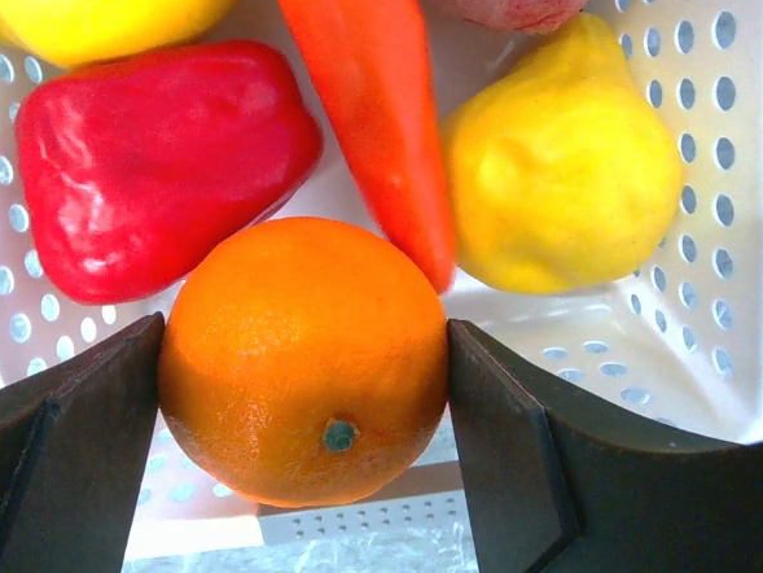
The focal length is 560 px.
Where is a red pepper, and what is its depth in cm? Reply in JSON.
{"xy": [159, 158], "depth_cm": 15.4}
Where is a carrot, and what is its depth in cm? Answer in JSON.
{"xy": [367, 93], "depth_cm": 13.9}
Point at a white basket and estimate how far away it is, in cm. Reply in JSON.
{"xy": [755, 210], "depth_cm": 13.5}
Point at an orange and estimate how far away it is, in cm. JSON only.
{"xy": [302, 353], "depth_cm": 11.5}
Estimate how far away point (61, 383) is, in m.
0.096
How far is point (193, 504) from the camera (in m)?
0.171
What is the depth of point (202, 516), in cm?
16.6
